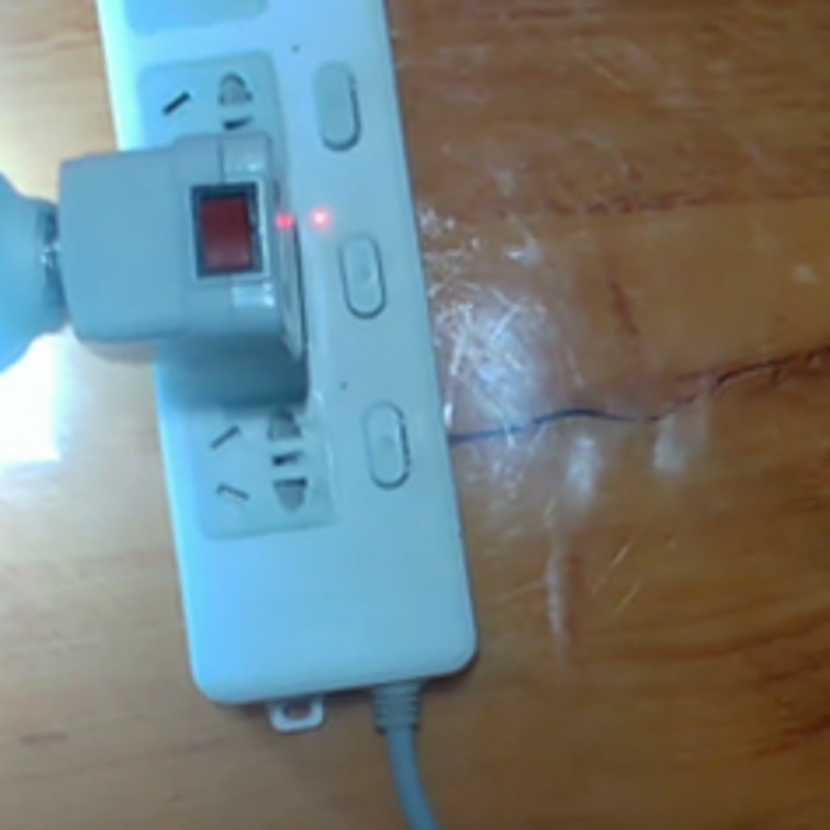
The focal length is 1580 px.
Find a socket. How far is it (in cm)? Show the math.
Location: (306, 443)
Endpoints: (198, 476), (327, 467)
Size in the image = √((327 - 198)² + (476 - 467)²) = 129 px
True size ≈ 3.2 cm
Distance from the camera = focal length · true size / size in the image = 1580 · 3.2 / 129 = 39.2 cm
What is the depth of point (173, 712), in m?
0.416
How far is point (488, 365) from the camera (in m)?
0.419
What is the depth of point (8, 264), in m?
0.336
